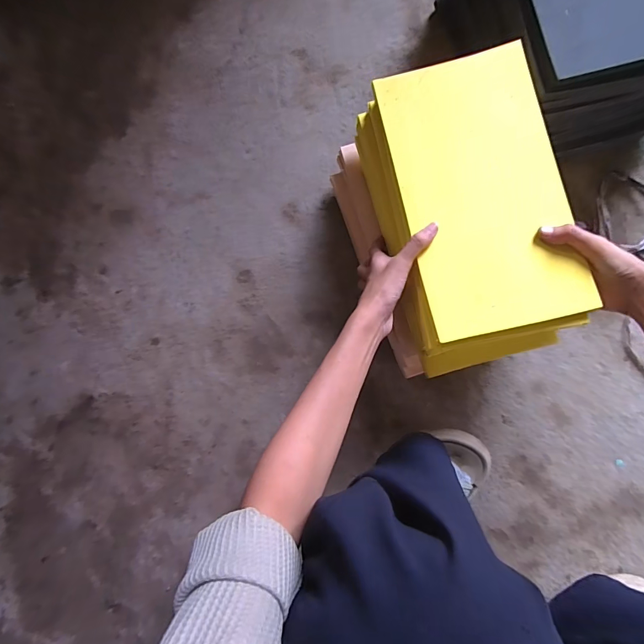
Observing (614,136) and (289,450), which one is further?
(614,136)

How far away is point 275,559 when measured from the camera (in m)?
0.25

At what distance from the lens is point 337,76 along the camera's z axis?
56.1 cm

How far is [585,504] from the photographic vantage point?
50.4 cm

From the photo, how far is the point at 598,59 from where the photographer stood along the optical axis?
1.233 ft

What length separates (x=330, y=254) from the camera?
54.8 cm

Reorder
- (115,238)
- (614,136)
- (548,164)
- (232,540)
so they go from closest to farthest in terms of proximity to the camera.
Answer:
(232,540)
(548,164)
(614,136)
(115,238)

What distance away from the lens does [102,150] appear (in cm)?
60.0

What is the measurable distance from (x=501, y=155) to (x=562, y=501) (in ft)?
1.49

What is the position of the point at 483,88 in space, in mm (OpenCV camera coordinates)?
(169, -244, 390)

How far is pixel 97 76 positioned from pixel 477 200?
2.074ft

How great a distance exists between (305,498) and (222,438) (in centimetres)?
27.9

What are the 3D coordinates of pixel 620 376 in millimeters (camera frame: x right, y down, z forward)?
(404, 74, 504)

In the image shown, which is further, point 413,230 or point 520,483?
point 520,483

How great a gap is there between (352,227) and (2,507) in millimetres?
684

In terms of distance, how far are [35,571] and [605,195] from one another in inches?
38.98

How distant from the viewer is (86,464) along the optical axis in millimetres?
576

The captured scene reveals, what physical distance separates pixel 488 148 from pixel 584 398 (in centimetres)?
36.0

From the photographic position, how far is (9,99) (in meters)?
0.62

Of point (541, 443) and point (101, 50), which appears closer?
point (541, 443)

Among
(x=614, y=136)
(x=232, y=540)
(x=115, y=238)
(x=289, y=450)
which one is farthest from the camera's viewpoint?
(x=115, y=238)

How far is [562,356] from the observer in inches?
20.15

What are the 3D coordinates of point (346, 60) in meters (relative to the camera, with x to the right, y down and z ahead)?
(0.036, -0.394, 0.562)
